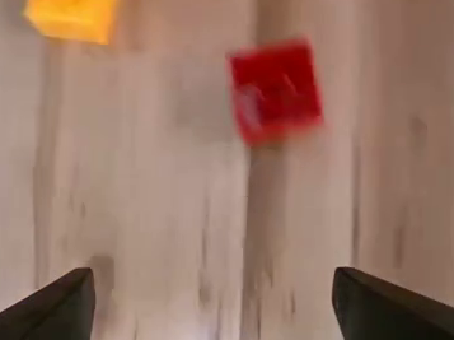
> Would the gripper still be short of the small red block at (275, 89) after advancing 0.1 m in the direction it points? Reply YES or NO.
NO
> What would it take, sideways and vertically, for the arm to point at the small red block at (275, 89)? A rough figure will do.
right 0.03 m, up 0.04 m
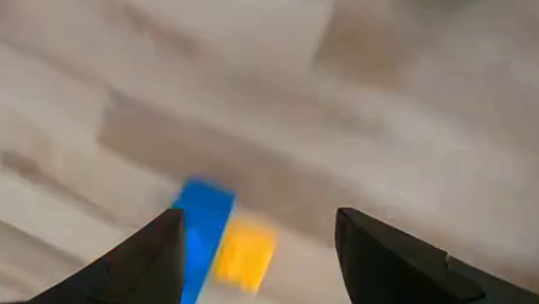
> Would the gripper still be short of the blue block at (199, 242) after advancing 0.2 m in the direction it points? Reply YES or NO.
NO
> What would it take, sideways and vertically, for the arm to point at the blue block at (199, 242)? A rough figure will do.
left 0.03 m, down 0.06 m
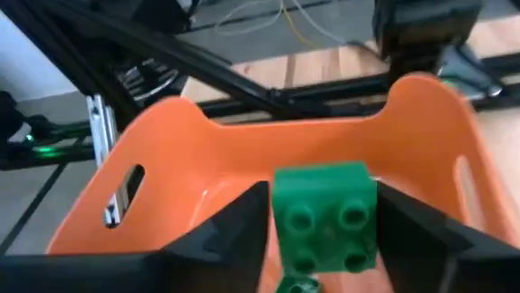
> Would the gripper still be short of the orange bin at (172, 151) after advancing 0.09 m in the direction it points? Reply YES or NO.
YES
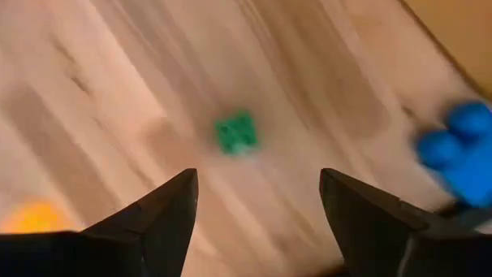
> Would the gripper still be short of the blue block at (459, 149) after advancing 0.18 m in the direction it points? Reply YES or NO.
NO
